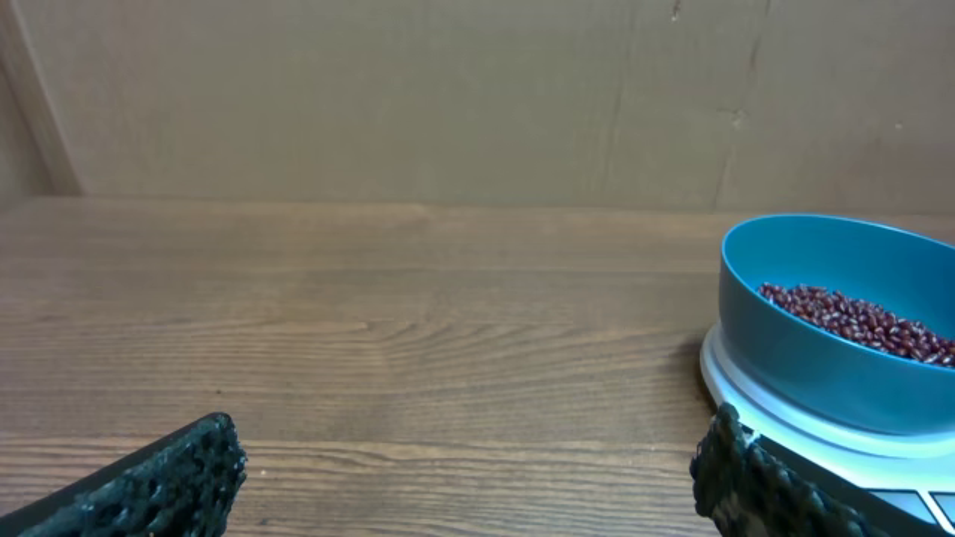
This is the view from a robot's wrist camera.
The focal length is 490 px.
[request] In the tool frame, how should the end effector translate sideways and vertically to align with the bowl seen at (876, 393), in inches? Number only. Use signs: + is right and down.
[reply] 7.6, 3.3
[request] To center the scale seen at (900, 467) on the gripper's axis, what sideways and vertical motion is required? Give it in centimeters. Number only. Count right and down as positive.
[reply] 23.0, 14.0
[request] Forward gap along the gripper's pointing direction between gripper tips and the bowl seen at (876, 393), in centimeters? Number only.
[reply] 11.3
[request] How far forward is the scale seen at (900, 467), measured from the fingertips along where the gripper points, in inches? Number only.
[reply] 4.6
